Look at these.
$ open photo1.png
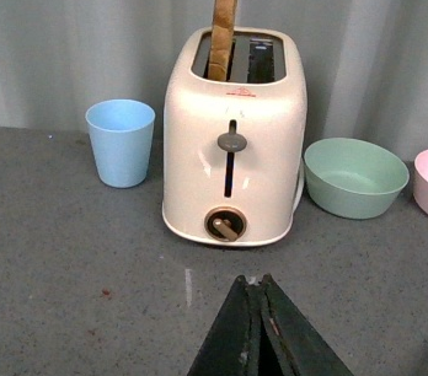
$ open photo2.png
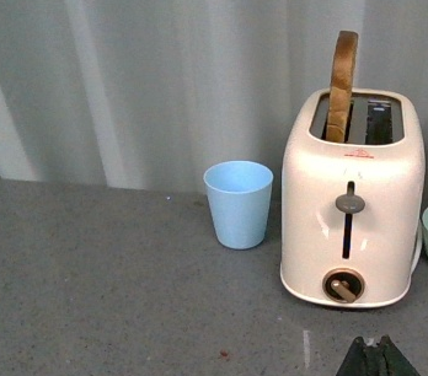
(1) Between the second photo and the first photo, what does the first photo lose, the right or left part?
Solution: Left
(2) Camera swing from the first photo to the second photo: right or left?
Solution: Left
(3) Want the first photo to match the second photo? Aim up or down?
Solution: Up
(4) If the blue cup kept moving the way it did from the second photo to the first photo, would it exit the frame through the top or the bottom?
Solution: The top
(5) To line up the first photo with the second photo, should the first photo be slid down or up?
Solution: Down
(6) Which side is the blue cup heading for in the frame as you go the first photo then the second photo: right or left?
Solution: Right
